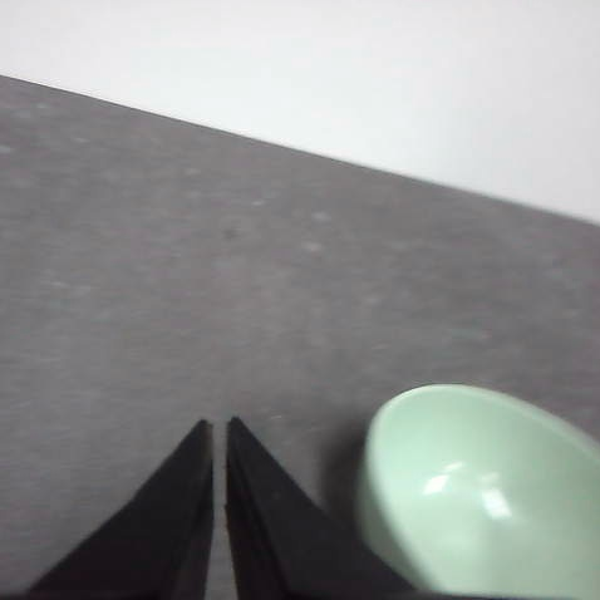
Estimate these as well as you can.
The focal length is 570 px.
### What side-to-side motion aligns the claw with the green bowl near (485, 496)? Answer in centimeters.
13.3 cm to the right

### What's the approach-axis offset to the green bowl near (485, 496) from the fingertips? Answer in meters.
0.133 m

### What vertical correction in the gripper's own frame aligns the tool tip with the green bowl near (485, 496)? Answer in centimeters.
12.5 cm down

